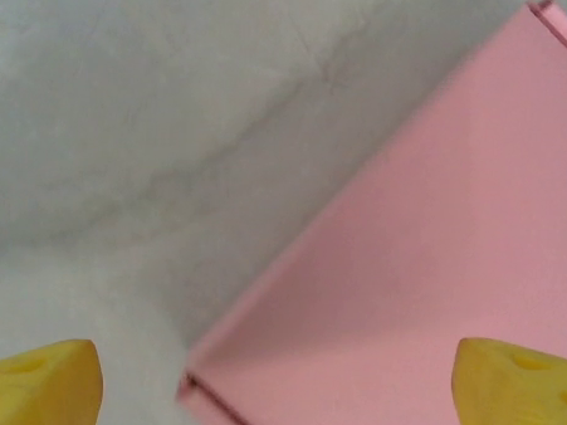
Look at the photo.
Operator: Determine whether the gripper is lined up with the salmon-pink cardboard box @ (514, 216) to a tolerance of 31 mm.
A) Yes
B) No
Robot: B
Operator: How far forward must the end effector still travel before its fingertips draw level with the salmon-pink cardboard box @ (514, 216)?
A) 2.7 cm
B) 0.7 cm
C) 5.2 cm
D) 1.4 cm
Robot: C
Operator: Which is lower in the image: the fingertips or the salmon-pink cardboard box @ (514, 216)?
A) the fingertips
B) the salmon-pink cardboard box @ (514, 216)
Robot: A
